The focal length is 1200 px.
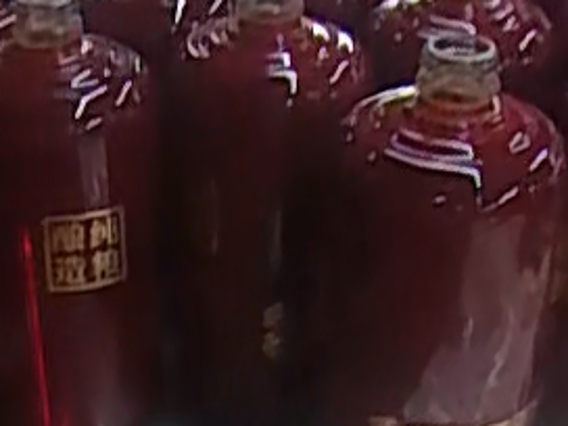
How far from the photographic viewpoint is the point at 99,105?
45.0 centimetres

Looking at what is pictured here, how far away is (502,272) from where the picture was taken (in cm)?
42.3

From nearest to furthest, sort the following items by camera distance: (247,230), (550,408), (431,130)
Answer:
(431,130) < (550,408) < (247,230)

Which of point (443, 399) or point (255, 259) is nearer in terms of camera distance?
point (443, 399)

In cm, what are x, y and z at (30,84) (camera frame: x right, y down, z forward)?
(-9.7, -4.9, 45.6)

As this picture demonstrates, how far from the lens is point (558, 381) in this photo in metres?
0.475

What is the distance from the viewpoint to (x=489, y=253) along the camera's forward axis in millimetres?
416

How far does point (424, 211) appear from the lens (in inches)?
16.29

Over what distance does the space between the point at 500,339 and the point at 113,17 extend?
0.243 m

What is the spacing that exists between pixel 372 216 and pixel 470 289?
4.3cm

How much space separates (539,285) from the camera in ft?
1.421

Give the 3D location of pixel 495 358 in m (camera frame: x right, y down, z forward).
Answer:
(0.076, 0.052, 0.438)

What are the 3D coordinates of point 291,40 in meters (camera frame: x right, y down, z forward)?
(0.003, -0.069, 0.486)

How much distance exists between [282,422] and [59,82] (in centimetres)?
17.3

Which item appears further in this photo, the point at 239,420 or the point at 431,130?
the point at 239,420

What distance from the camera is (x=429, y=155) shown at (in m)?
0.404

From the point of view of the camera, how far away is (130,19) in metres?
0.568

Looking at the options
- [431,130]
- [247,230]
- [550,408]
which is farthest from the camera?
[247,230]

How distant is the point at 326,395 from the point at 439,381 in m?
0.059

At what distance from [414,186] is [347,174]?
0.109 ft

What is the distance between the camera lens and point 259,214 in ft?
1.730

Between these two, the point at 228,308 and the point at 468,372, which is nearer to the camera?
the point at 468,372

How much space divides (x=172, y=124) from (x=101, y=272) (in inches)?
2.54
